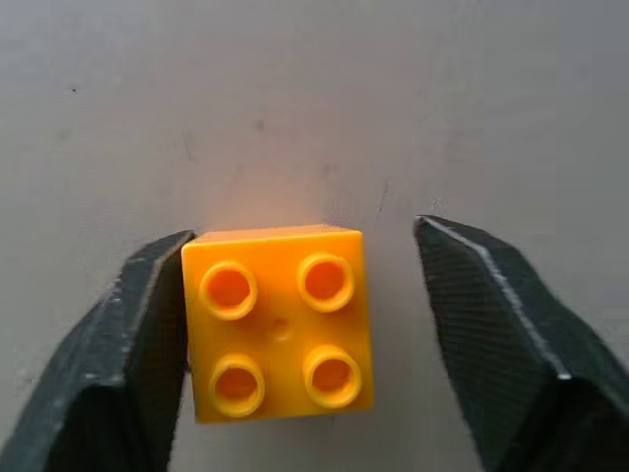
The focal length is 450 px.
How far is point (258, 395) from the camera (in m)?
0.083
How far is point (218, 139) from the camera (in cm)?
11.4
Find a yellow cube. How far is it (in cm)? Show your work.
Location: (278, 295)
Endpoints: (187, 329), (367, 315)
Size in the image = sqrt((367 - 187)^2 + (329 - 315)^2) = 181 px
Physical size: about 3.4 cm
Depth = focal length * physical size / size in the image = 450 * 3.4 / 181 = 8.5 cm
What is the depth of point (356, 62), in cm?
11.6
